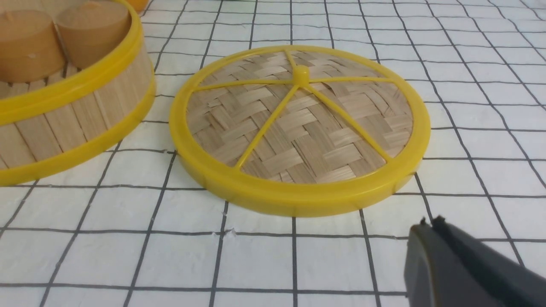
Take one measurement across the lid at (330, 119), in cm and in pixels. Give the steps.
Real size ≈ 19.1 cm
Opposite edges: (187, 106), (412, 127)
Size in the image = √((412 - 187)² + (127 - 106)²) = 226 px
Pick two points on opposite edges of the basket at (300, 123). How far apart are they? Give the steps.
Real size ≈ 21.0 cm
Opposite edges: (171, 131), (429, 131)
Size in the image = 429 - 171 = 258 px
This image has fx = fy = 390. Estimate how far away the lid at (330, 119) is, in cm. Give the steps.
Depth = focal length · real size / size in the image = 390 · 19.1 / 226 = 33.0 cm
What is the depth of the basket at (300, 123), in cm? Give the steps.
Depth = focal length · real size / size in the image = 390 · 21.0 / 258 = 31.7 cm
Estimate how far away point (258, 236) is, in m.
0.27
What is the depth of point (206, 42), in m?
0.47
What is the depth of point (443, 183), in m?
0.30
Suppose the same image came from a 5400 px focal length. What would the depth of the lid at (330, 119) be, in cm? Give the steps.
Depth = focal length · real size / size in the image = 5400 · 19.1 / 226 = 456.4 cm
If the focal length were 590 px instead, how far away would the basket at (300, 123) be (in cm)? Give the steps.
Depth = focal length · real size / size in the image = 590 · 21.0 / 258 = 48.0 cm
